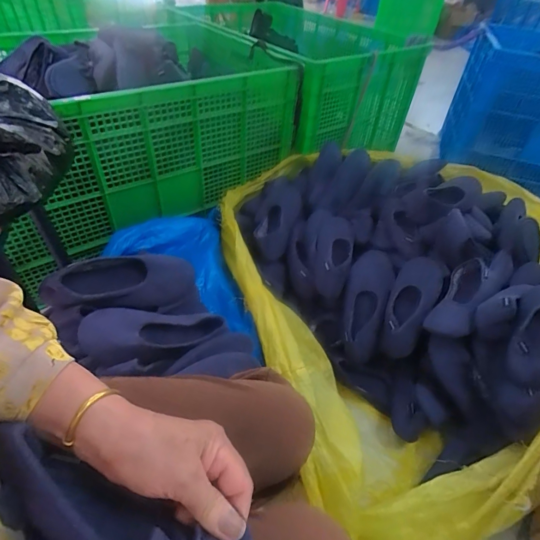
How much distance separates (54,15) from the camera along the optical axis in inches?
70.62

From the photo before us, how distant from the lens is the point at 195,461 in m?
0.255

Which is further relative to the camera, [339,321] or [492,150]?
[492,150]

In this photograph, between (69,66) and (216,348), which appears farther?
(69,66)

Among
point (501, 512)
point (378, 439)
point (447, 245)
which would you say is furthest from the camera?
point (447, 245)

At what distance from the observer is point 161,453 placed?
25.1cm

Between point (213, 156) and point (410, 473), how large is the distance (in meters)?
0.960

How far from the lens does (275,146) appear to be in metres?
1.197

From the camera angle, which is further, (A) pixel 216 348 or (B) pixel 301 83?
(B) pixel 301 83

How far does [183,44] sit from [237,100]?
0.637m

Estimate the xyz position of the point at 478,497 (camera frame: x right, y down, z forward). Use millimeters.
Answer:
(363, 397, 616)

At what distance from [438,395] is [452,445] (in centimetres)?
10.5

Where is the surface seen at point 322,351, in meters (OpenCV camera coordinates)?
(0.128, 0.199, 0.857)

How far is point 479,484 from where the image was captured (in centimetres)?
63.1

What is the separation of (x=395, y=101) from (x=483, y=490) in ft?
5.402

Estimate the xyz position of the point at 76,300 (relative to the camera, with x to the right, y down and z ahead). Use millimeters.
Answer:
(-313, 50, 571)

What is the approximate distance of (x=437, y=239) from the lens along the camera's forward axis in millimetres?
924

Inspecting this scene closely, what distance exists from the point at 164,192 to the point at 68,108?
32.1 centimetres

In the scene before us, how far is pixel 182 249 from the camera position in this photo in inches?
35.38

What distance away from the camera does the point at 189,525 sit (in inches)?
10.16

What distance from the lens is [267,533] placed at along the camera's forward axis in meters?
0.298

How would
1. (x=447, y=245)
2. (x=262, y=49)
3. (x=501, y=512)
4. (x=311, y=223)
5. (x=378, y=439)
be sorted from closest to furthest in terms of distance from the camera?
(x=501, y=512) → (x=378, y=439) → (x=447, y=245) → (x=311, y=223) → (x=262, y=49)

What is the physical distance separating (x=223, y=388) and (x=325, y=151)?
1147mm
